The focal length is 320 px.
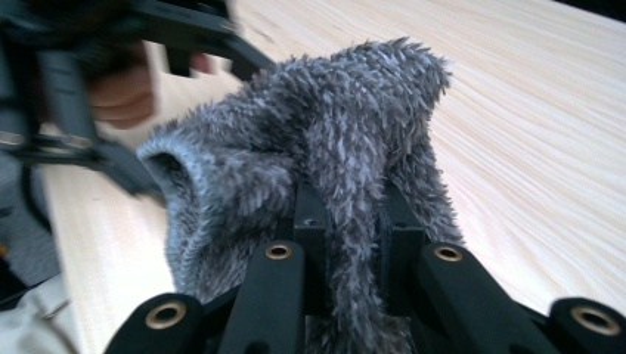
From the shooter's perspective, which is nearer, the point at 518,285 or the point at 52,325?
the point at 518,285

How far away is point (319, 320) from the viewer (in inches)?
3.01

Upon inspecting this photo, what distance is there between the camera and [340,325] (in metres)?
0.073

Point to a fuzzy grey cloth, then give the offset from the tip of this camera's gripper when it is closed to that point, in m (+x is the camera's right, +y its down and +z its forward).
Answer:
(325, 155), offset (-0.005, -0.012, -0.028)

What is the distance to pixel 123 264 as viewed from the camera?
0.702ft

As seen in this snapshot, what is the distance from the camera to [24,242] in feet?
3.308

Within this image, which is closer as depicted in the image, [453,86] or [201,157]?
[201,157]

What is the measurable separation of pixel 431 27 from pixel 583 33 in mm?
166

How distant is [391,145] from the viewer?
3.49 inches

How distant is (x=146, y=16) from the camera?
153 millimetres

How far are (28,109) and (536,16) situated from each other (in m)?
0.500

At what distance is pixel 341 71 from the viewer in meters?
0.087

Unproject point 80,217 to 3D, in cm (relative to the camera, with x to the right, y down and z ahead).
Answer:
(-17.5, 3.1, 24.0)

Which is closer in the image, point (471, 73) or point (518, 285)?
point (518, 285)

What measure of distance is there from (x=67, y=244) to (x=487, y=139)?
1.094 ft

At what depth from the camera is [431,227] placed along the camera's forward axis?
9.7 centimetres

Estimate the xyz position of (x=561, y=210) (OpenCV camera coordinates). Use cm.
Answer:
(17.3, 2.3, 22.1)
